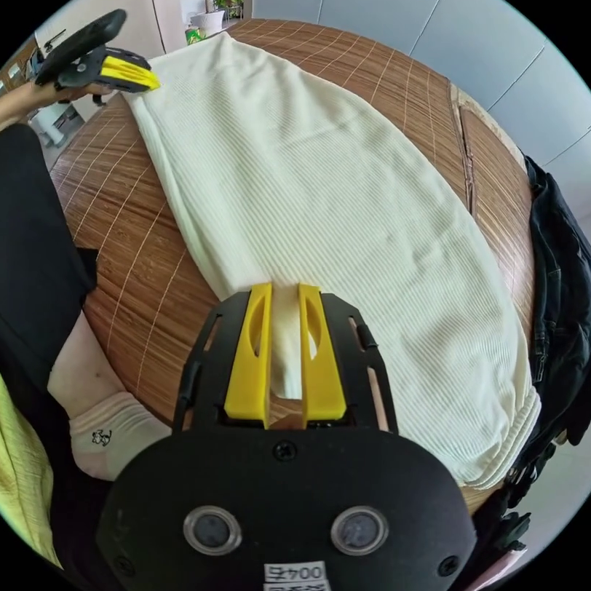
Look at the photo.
**Question:** dist the surface at (129, 292) to the surface at (368, 178) (millimeters)? No need to be exact.
**Answer:** 286

**Question:** Depth reading at the surface at (338, 394) (millimeters)? No need to be exact.
**Answer:** 65

**Question:** What's nearer the camera in this picture, the surface at (363, 391) or the surface at (163, 199)?
**Answer:** surface at (363, 391)

